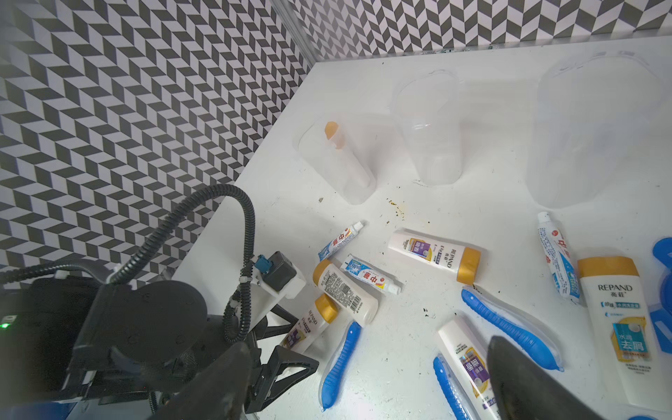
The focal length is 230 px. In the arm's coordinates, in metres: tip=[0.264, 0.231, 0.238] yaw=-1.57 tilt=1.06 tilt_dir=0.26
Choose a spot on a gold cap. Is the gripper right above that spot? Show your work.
Gold cap: at (326, 308)
Where the gripper would land: (434, 365)
Gap right in the picture ≈ -0.140 m
Gap up in the picture ≈ 0.065 m
Picture right, in the arm's axes = (cos(yaw), sin(yaw)) = (cos(-1.57), sin(-1.57)) = (0.001, -1.000)
Picture up, in the arm's axes = (-sin(yaw), cos(yaw)) = (1.000, 0.001)
Move = gap right · picture right + gap up · picture up = -0.140 · (0.001, -1.000) + 0.065 · (1.000, 0.001) = (0.065, 0.140) m
Target = tip + move = (0.264, 0.231) + (0.065, 0.140) = (0.329, 0.371) m
Length of the move = √(0.065² + 0.140²) = 0.154 m
Lined up (within 0.02 m)? 0.154 ≥ 0.02, so no
